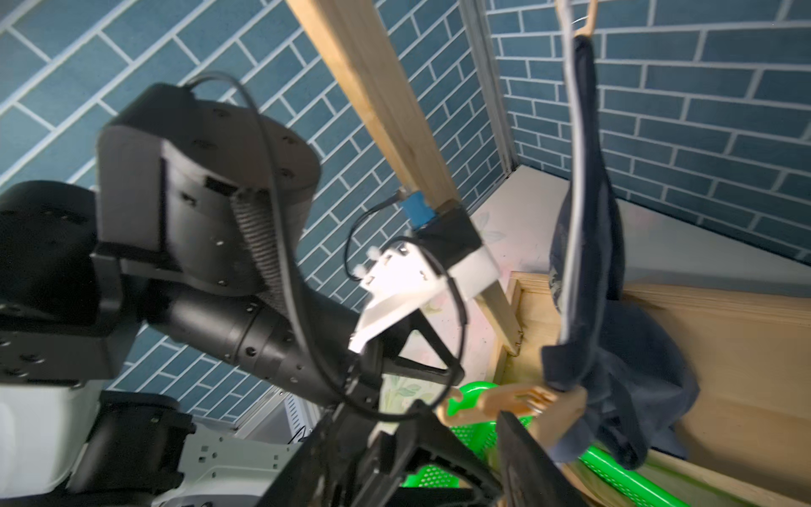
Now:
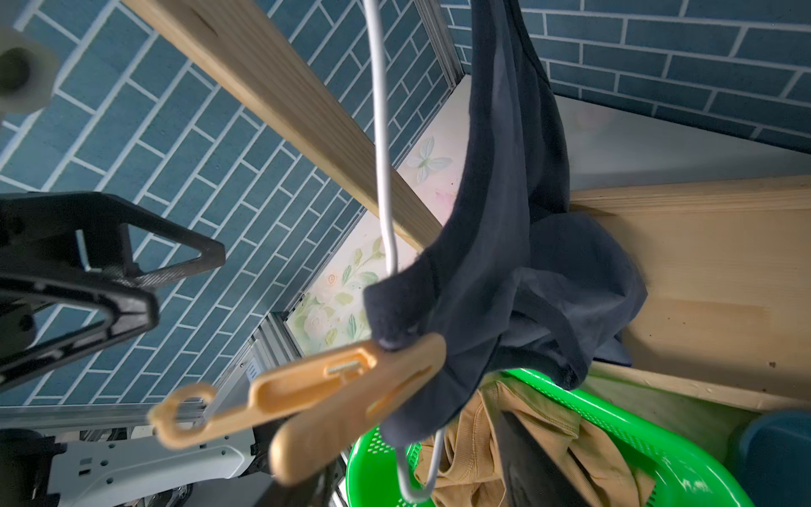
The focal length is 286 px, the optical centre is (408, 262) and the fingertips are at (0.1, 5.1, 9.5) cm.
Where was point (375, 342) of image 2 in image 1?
[546, 384]
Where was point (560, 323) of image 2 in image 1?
[625, 401]
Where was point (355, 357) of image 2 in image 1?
[529, 391]
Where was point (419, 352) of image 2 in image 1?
[578, 396]
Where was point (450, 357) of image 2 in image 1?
[586, 405]
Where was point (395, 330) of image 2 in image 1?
[566, 378]
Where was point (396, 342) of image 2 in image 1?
[565, 386]
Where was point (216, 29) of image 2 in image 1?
[415, 156]
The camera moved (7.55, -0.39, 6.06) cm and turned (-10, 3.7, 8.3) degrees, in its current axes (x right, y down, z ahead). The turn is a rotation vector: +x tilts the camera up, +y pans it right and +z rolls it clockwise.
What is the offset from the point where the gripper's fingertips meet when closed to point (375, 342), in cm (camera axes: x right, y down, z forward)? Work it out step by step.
Same point in image 1: (546, 384)
Lens distortion: small
Without the rotation = (546, 384) rotated by (10, -3.7, -8.3) degrees = (529, 308)
Parallax in x = 529 − 375 = 154 px
Pixels from centre = 529 − 408 = 121 px
Depth = (focal length × move right − pixels from centre × move ahead) ÷ parallax = (286 × 7.55 − 121 × 6.06) ÷ 154 = (2159.3 − 733.26) ÷ 154 = 1426.04 ÷ 154 = 9.3 cm
Right of the camera ≈ -1.1 cm
Down from the camera ≈ 2.4 cm
Offset = (right, down, depth) − fingertips = (-1.1, 2.4, 9.3) − (0.1, 5.1, 9.5) = (-1.2, -2.7, -0.2) cm
Between the fingers? no
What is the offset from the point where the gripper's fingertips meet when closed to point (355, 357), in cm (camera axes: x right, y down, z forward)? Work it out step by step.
Same point in image 1: (529, 391)
Lens distortion: small
Without the rotation = (529, 391) rotated by (10, -3.7, -8.3) degrees = (514, 317)
Parallax in x = 514 − 355 = 159 px
Pixels from centre = 514 − 408 = 106 px
Depth = (focal length × move right − pixels from centre × move ahead) ÷ parallax = (286 × 7.55 − 106 × 6.06) ÷ 159 = (2159.3 − 642.36) ÷ 159 = 1516.94 ÷ 159 = 9.5 cm
Right of the camera ≈ -1.8 cm
Down from the camera ≈ 2.9 cm
Offset = (right, down, depth) − fingertips = (-1.8, 2.9, 9.5) − (0.1, 5.1, 9.5) = (-1.9, -2.2, 0.0) cm
Between the fingers? no
